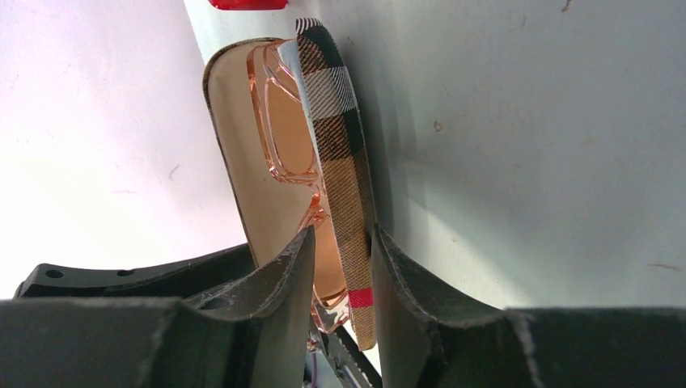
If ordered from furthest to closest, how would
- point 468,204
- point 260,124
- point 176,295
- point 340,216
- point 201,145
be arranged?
point 201,145, point 176,295, point 260,124, point 340,216, point 468,204

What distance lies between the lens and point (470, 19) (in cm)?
9.7

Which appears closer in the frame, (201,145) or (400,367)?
(400,367)

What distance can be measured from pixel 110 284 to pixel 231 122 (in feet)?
0.375

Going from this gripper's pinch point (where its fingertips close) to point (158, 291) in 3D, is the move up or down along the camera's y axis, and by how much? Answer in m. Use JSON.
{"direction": "down", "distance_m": 0.040}

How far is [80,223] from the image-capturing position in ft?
2.092

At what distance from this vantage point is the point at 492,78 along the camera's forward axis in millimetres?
97

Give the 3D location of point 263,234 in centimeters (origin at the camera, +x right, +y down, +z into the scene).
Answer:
(-4.7, 2.3, 20.0)

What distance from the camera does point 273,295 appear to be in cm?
7.8

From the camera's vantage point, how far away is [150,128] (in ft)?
2.104

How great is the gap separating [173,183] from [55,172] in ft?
0.610

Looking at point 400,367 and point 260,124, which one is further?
point 260,124

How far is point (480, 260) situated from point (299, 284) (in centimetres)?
7.6

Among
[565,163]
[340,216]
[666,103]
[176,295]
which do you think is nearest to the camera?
[666,103]

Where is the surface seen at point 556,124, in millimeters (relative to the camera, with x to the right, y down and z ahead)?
(52, -17, 86)

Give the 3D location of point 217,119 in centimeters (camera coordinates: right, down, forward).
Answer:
(-6.5, -3.8, 17.4)

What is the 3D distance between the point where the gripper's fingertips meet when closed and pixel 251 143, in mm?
71

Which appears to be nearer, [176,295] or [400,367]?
[400,367]

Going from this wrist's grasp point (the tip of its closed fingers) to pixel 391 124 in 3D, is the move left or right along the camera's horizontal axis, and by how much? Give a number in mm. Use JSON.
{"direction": "right", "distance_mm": 22}

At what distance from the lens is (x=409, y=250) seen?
17.7 cm

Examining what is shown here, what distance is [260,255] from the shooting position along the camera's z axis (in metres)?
0.206

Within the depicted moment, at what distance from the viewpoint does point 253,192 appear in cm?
19.2

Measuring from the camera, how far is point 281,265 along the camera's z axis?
0.099 meters

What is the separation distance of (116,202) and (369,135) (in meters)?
0.658

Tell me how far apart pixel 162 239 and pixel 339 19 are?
697mm

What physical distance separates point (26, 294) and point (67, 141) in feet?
1.776

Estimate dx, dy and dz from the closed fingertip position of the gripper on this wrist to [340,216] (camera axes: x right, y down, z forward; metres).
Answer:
(0.000, -0.008, -0.004)
